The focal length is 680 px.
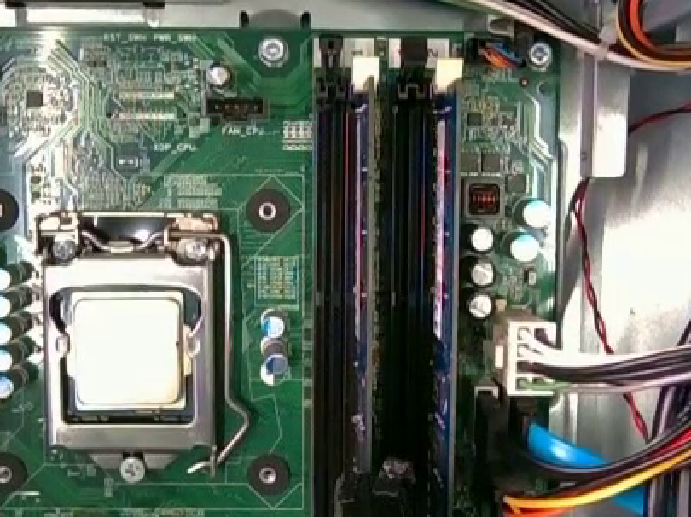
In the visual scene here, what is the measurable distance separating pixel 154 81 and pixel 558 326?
0.446 feet

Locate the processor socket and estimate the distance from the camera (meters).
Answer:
[133,350], 0.184 meters

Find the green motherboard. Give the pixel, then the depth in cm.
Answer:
(123, 147), 18.4 cm

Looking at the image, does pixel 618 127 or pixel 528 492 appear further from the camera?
pixel 618 127

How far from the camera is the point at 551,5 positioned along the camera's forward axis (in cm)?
17.6

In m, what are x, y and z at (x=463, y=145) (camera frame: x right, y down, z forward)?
(0.033, -0.031, 0.188)

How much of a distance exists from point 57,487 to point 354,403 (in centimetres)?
8.9

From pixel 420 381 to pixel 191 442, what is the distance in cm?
6.6

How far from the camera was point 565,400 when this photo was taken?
206mm

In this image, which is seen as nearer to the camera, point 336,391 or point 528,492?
point 528,492

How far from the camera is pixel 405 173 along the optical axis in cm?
17.9

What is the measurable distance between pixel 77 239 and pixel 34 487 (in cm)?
7.4

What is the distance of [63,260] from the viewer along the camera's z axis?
0.599ft

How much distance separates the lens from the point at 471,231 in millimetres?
181

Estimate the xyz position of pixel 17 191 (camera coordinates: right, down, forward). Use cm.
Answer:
(-9.1, -1.8, 18.4)

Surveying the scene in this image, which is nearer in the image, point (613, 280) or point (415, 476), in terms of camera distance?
point (415, 476)

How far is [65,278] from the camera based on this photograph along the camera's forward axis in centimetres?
18.1

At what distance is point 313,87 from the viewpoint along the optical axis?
18.3 cm

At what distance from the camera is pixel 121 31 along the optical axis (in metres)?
0.18
